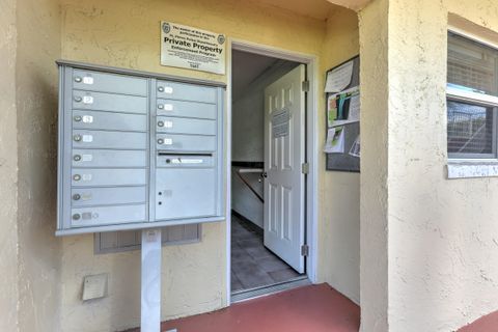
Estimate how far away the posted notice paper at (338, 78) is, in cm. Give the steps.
Edge pixels: (352, 60), (324, 92)
Real size: about 33.7 cm
Apparent size = sqrt((352 - 324)^2 + (92 - 60)^2) = 43 px
Focal length: about 240 px
Depth = focal length * real size / apparent size = 240 * 33.7 / 43 = 188.1 cm
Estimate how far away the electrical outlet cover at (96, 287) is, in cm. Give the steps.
Edge pixels: (94, 274), (94, 299)
Real size: about 14.7 cm
Apparent size = 299 - 274 = 25 px
Depth = focal length * real size / apparent size = 240 * 14.7 / 25 = 141.1 cm
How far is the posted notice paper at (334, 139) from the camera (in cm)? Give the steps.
Edge pixels: (334, 127), (334, 153)
Real size: about 20.9 cm
Apparent size = 153 - 127 = 26 px
Depth = focal length * real size / apparent size = 240 * 20.9 / 26 = 192.9 cm
